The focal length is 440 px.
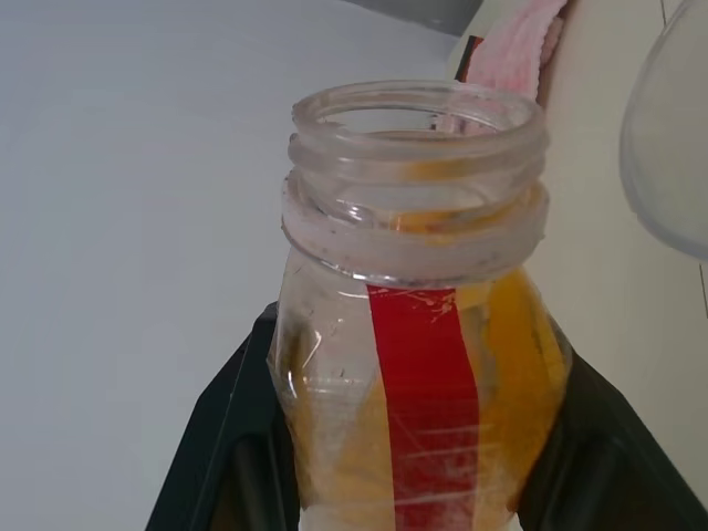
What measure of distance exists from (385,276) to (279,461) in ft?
0.102

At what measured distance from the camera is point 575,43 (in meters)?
0.396

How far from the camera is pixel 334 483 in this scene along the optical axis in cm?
6.5

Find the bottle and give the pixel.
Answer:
(422,364)

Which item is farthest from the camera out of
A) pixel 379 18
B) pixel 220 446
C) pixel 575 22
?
pixel 379 18

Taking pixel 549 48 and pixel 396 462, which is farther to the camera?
pixel 549 48

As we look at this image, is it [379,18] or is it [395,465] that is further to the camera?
[379,18]

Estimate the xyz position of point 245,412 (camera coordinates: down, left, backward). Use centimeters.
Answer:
(2.0, 1.5, -6.1)

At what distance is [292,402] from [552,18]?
479mm

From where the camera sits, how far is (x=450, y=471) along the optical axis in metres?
0.062

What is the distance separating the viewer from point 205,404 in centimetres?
6.4

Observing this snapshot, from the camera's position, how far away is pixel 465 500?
2.55 inches

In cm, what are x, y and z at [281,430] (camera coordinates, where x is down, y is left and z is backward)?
(2.4, 1.0, -6.2)

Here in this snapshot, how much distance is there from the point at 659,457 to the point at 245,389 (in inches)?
2.37

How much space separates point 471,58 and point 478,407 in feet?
2.005

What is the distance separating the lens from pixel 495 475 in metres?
0.063

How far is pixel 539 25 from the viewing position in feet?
1.383

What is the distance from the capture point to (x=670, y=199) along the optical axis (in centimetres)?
26.0
